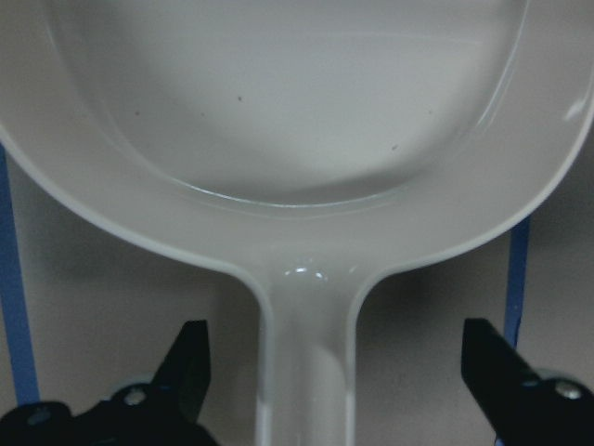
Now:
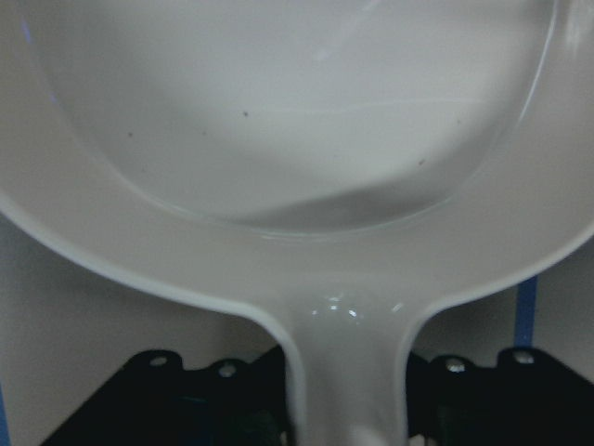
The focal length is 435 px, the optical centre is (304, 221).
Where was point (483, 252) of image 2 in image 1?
[473, 219]
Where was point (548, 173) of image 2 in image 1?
[534, 148]
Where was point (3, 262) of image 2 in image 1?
[33, 231]
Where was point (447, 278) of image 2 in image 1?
[441, 241]
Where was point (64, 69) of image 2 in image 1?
[90, 52]
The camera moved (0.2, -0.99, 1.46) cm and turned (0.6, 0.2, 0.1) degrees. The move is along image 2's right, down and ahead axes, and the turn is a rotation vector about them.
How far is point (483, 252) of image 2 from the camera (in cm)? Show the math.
Same point in image 1: (473, 219)
Lens distortion: small
With the camera's turn undone = (473, 219) rotated by (-0.6, -0.2, -0.1) degrees = (471, 223)
Shift in y = 223 - 252 = -29 px
Pixels from centre = 223 - 221 = 2 px
Depth = (focal length * move down - pixels from centre * move ahead) / shift = (435 * (-0.99) - 2 * 1.46) / (-29) = (-430.65 - 2.92) / (-29) = -433.57 / (-29) = 15.0 cm
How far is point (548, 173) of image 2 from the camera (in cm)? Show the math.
Same point in image 1: (534, 148)
Lens distortion: small
With the camera's turn undone = (534, 148) rotated by (-0.6, -0.2, -0.1) degrees = (532, 152)
Shift in y = 152 - 173 = -21 px
Pixels from centre = 152 - 221 = -69 px
Depth = (focal length * move down - pixels from centre * move ahead) / shift = (435 * (-0.99) - (-69) * 1.46) / (-21) = (-430.65 - (-100.74)) / (-21) = -329.91 / (-21) = 15.7 cm
